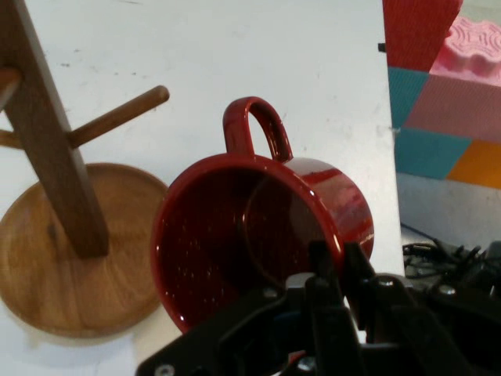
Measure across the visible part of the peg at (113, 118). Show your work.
Actual size ≈ 6.2 cm
Edges: (69, 141), (168, 90)
Size in pixels = sqrt((168 - 69)^2 + (141 - 90)^2) = 111 px
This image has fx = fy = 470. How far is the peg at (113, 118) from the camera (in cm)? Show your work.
Distance from the camera = focal length * actual size / size in pixels = 470 * 6.2 / 111 = 26.3 cm
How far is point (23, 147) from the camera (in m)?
0.254
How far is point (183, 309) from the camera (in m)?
0.212
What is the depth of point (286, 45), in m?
0.533
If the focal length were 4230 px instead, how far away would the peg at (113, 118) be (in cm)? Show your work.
Distance from the camera = focal length * actual size / size in pixels = 4230 * 6.2 / 111 = 236.3 cm
